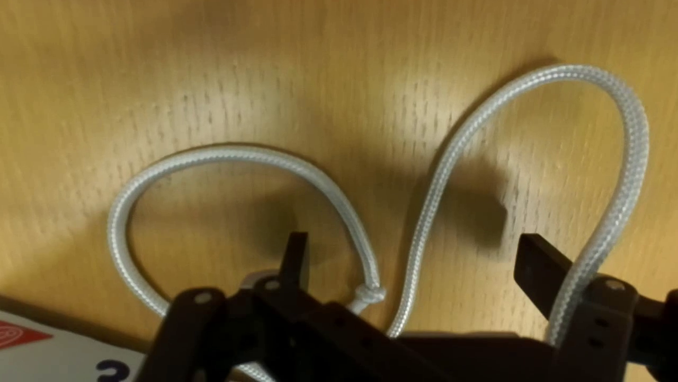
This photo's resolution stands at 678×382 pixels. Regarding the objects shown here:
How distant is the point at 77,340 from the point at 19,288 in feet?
0.11

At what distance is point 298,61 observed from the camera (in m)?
0.14

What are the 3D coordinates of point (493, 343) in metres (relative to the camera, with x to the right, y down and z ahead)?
(0.037, 0.036, 0.093)

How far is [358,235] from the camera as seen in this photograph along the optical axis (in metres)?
0.16

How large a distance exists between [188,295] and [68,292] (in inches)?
4.02

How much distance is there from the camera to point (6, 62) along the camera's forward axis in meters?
0.14

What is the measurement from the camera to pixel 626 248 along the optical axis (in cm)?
17.3

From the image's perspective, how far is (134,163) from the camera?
153mm

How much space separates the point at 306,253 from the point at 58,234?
0.348ft

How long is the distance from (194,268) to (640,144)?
0.576 ft

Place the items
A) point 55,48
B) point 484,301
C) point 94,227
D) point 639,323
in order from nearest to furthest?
point 639,323
point 55,48
point 94,227
point 484,301

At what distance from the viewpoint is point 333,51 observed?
0.14 metres

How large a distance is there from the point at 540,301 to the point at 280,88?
0.12m

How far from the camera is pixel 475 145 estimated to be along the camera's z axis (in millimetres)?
155

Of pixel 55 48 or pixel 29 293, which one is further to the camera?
pixel 29 293

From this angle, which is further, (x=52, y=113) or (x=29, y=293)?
(x=29, y=293)

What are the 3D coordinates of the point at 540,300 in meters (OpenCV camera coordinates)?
(0.072, 0.039, 0.141)

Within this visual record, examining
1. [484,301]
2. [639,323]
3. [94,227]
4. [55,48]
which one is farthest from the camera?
[484,301]

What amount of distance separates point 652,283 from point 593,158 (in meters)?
0.07

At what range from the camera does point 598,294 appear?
11.1 centimetres

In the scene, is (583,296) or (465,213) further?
(465,213)

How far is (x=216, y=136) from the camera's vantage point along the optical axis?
150mm

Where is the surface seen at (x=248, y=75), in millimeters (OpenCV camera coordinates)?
(-34, -43, 143)
